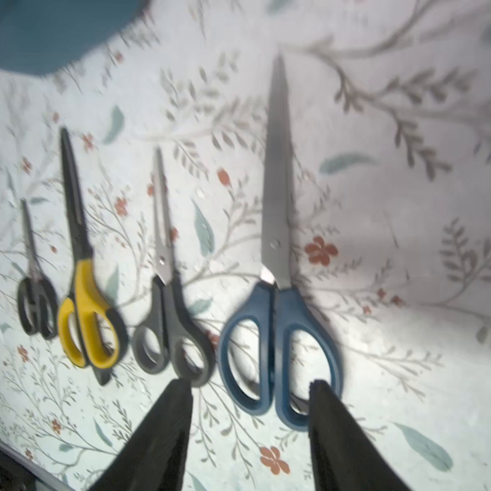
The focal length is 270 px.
Operator: Horizontally speaking, is the yellow-and-black-handled scissors at pixel (85, 304) right of the tool tip?
Robot: Nope
Operator: How far must the end effector move forward until its tips are level with the yellow-and-black-handled scissors at pixel (85, 304) in millimetres?
Robot: About 101 millimeters, forward only.
